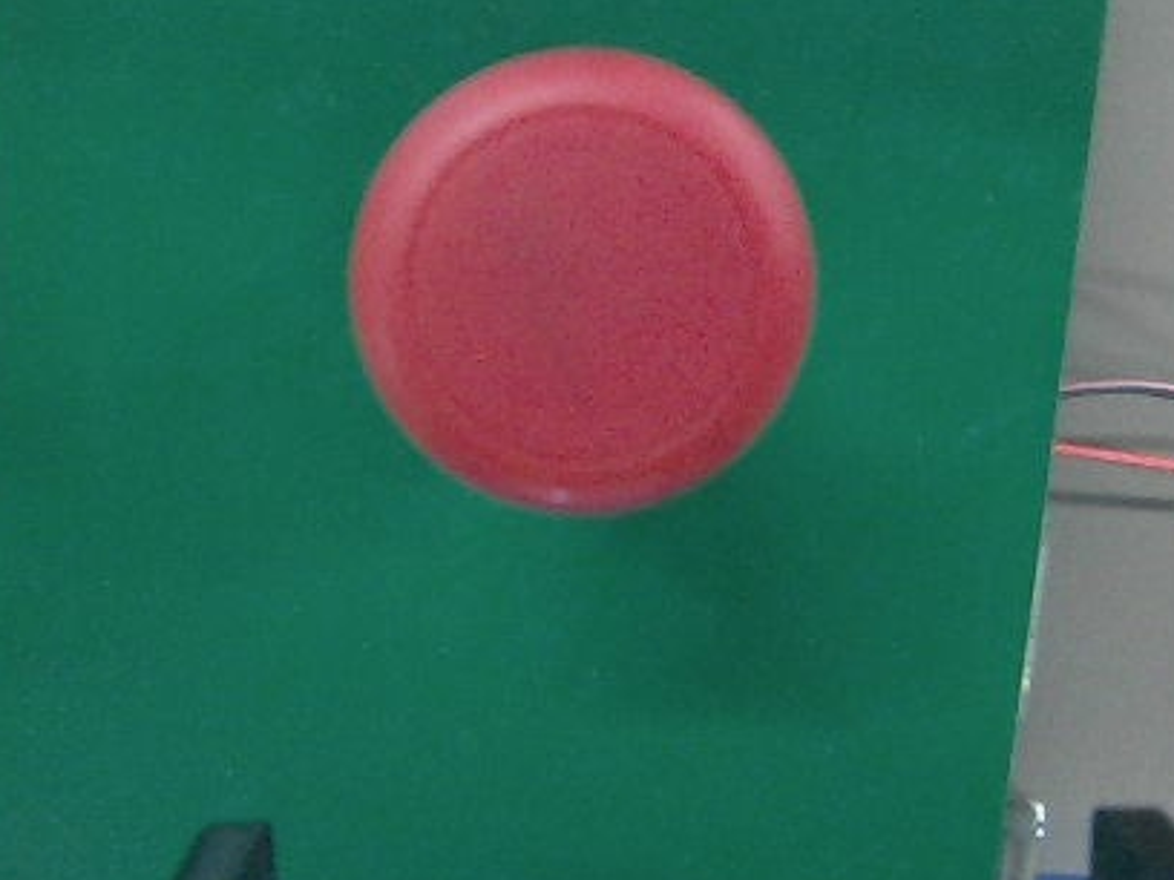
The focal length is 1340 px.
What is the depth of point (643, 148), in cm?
14.7
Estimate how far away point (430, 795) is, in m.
0.189
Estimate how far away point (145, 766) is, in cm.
18.7
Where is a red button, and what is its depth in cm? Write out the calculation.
Pixel: (585, 240)
Edges: (352, 281), (812, 281)
Span in the image = 812 − 352 = 460 px
Physical span ≈ 5.4 cm
Depth = focal length × physical span ÷ span in the image = 1340 × 5.4 ÷ 460 = 15.7 cm
